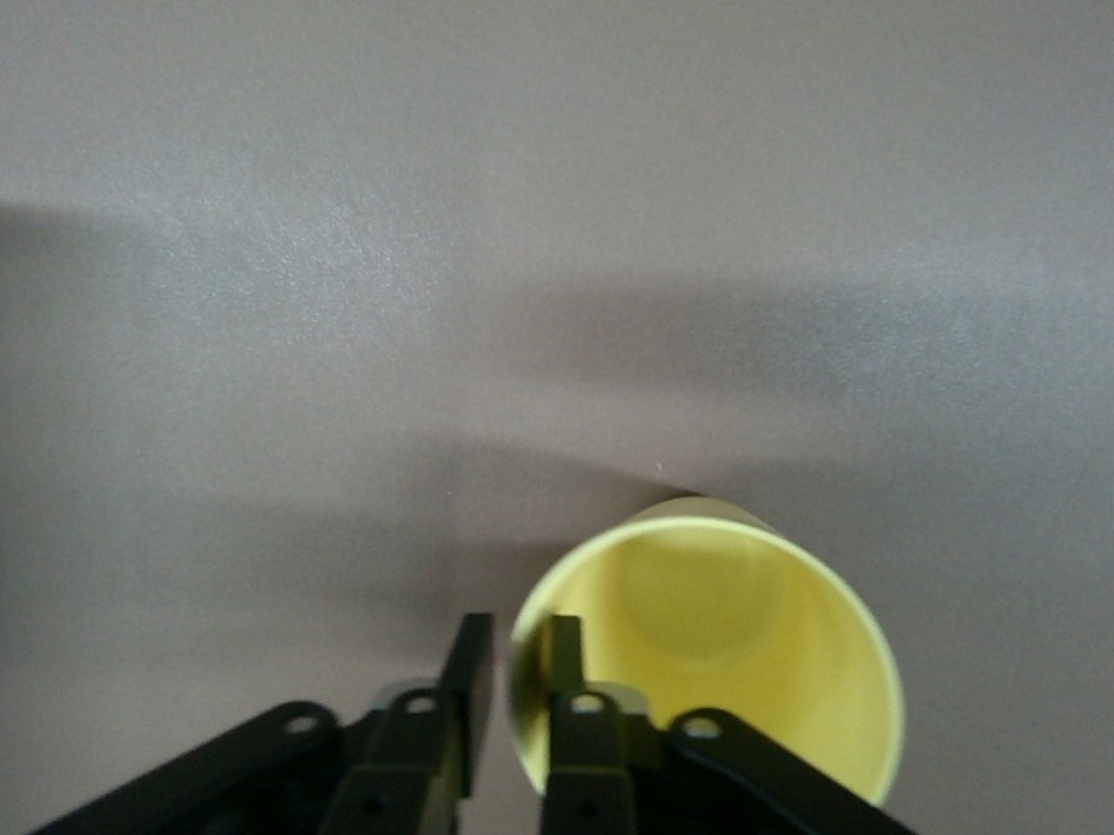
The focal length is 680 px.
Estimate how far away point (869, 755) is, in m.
0.150
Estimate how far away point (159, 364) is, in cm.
20.2
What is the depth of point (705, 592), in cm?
20.6
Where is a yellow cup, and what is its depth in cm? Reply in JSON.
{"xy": [702, 609], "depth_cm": 20.7}
